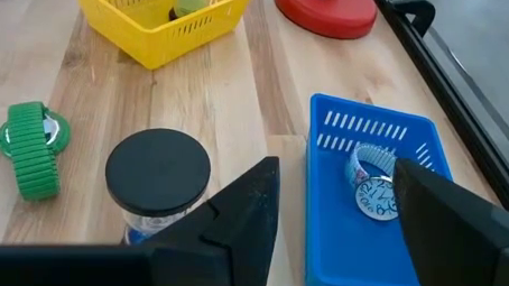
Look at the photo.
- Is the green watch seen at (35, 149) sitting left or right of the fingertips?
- left
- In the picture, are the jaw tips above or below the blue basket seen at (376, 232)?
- above
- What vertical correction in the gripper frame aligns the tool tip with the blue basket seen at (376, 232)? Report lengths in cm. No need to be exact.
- down by 14 cm
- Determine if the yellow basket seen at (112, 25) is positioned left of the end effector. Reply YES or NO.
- YES
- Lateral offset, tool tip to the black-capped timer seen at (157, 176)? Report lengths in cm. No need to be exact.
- left by 8 cm
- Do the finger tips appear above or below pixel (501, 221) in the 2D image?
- above
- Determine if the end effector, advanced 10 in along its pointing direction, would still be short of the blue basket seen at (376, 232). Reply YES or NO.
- NO
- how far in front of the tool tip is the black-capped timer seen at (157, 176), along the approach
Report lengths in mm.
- ~49 mm
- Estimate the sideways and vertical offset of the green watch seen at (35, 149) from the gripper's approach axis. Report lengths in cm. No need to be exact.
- left by 18 cm, down by 4 cm
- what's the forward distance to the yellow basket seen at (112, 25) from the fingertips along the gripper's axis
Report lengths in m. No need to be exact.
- ~0.24 m
